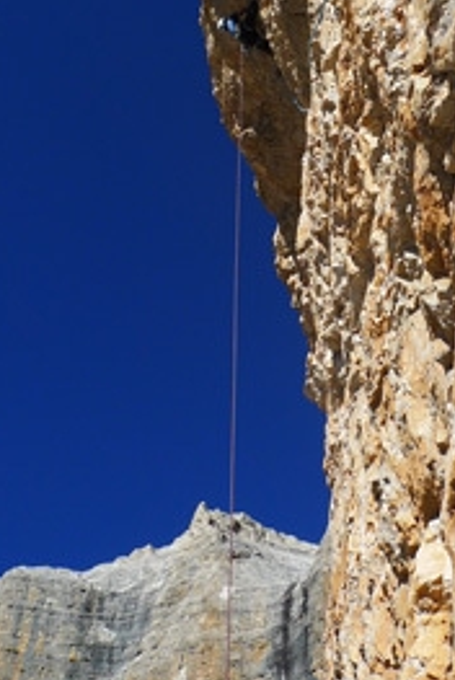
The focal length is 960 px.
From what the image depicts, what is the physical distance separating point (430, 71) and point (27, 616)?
2628 cm

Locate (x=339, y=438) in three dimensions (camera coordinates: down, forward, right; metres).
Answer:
(1.27, 13.18, 1.52)

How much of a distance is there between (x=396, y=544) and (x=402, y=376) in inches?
59.8

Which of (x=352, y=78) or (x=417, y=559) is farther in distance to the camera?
(x=352, y=78)

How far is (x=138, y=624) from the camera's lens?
3086 centimetres

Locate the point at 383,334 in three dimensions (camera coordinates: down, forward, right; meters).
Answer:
(-0.06, 9.94, 1.61)

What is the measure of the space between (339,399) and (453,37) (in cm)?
723

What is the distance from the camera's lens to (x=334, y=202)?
1193cm

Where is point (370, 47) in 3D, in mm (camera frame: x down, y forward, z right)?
(-2873, 9141, 1408)

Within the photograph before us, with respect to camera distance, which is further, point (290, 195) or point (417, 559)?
point (290, 195)

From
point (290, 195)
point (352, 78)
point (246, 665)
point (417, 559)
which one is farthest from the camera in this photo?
point (246, 665)

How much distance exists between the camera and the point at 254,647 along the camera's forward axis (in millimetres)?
26986

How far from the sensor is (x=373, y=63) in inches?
361

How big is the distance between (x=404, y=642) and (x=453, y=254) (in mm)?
3450

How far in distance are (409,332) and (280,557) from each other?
80.7ft

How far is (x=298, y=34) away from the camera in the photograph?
14.1 m

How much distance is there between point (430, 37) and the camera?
24.4 ft

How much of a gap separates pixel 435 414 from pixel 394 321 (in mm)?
1406

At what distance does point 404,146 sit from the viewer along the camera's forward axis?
27.9ft

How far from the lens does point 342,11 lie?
1021 cm

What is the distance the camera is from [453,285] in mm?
7979

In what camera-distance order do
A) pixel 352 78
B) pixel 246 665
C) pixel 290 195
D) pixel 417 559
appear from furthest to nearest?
pixel 246 665, pixel 290 195, pixel 352 78, pixel 417 559

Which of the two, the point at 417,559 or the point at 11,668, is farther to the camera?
the point at 11,668
